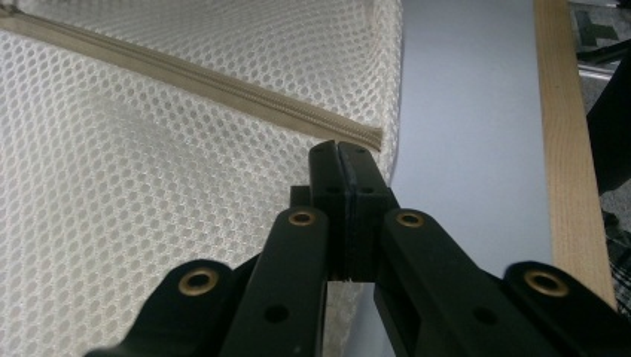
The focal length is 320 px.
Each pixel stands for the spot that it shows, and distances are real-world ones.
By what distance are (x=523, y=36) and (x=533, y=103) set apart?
0.138 feet

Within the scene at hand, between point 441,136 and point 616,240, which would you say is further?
point 616,240

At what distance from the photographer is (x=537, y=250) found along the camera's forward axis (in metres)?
0.10

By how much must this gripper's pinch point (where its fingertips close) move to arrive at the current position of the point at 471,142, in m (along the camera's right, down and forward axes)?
(0.049, -0.020, 0.009)

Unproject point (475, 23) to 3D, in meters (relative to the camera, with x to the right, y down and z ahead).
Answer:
(0.079, -0.075, 0.155)

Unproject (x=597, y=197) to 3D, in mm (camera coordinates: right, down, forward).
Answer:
(117, 8, 132)

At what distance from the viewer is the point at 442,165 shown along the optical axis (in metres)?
0.12

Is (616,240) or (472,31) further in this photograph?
(616,240)

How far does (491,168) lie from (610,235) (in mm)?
153

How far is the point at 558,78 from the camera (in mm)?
160

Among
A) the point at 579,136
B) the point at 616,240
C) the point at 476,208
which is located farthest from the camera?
the point at 616,240

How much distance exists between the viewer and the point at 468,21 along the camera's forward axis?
156mm

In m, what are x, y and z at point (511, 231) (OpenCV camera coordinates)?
(0.065, 0.018, 0.106)

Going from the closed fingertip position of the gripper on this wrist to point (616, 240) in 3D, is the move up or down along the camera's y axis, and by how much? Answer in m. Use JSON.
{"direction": "down", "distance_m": 0.032}

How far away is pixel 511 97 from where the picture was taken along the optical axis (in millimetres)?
133

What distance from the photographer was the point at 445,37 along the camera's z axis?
0.15 meters

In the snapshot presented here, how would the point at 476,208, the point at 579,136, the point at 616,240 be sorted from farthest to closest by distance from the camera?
1. the point at 616,240
2. the point at 579,136
3. the point at 476,208

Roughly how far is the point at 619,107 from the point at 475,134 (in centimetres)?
18.6

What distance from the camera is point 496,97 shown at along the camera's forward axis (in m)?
0.13

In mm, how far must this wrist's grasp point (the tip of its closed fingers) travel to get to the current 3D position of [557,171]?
96

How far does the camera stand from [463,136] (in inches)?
4.85

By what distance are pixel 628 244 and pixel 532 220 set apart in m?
0.15

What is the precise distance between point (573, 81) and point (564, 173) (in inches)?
2.28

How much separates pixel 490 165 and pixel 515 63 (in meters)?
0.06

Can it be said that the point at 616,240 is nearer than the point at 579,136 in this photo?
No

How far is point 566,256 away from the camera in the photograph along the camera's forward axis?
12.0 centimetres
